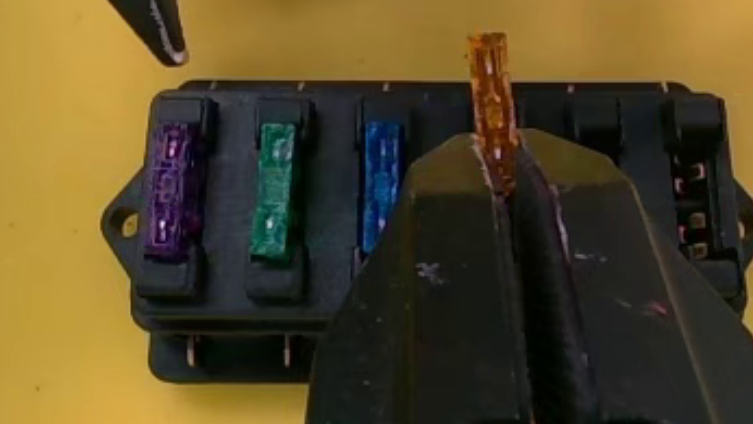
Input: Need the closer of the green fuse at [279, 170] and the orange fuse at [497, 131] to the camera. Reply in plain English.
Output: the orange fuse
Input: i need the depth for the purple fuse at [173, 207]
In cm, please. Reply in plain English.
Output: 13.3 centimetres from the camera.
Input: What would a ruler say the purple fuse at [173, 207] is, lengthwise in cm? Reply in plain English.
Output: I'd guess 2.2 centimetres.
